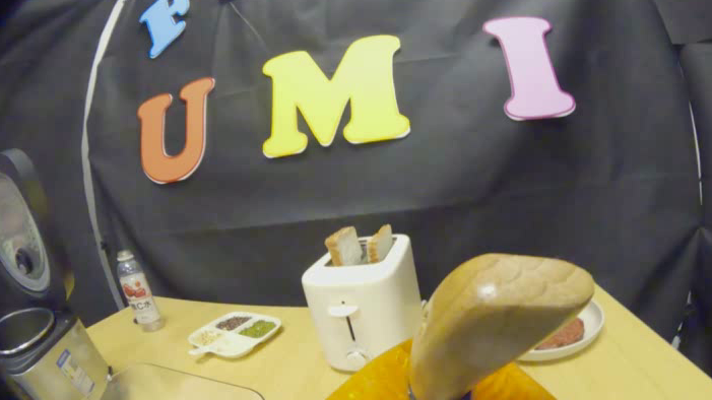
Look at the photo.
Along the viewing direction, how far away is pixel (354, 284)? Roughly is fine. approximately 15 inches
Along the viewing direction, how far away is the plate near (593, 331)? Roughly is fine. approximately 13 inches
Along the viewing direction, how far away is the small divided tray near (237, 333)? Roughly is fine. approximately 21 inches
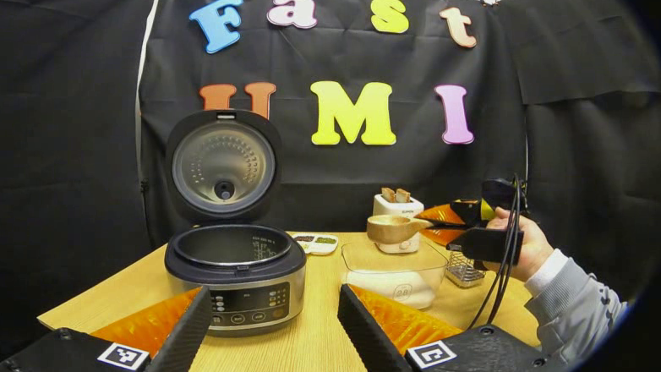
Along the viewing direction, how far away is the rice cooker near (236, 272)? Roughly is fine. approximately 13 inches
Along the viewing direction, how far away is the wooden table near (284, 357)? Roughly is fine. approximately 12 inches
Along the viewing direction, how far away is pixel (94, 276)? Roughly is fine. approximately 27 inches
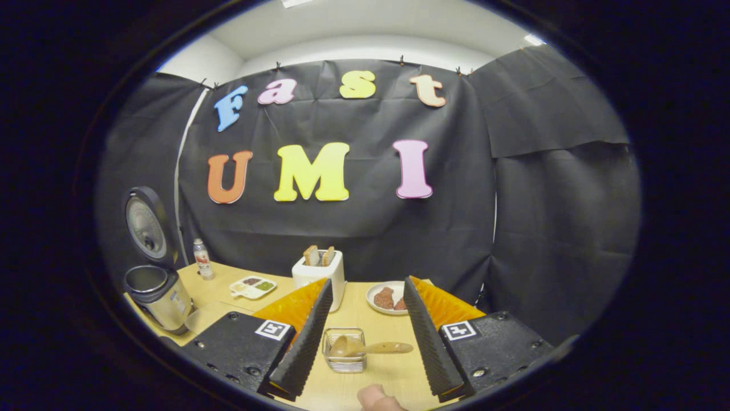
Along the viewing direction, how far away is pixel (282, 134)? Roughly is fine. approximately 31 inches
Along the viewing direction, how far away is pixel (263, 149)? Roughly is fine. approximately 30 inches
Along the viewing direction, how far away is pixel (273, 217)? Roughly is fine. approximately 30 inches
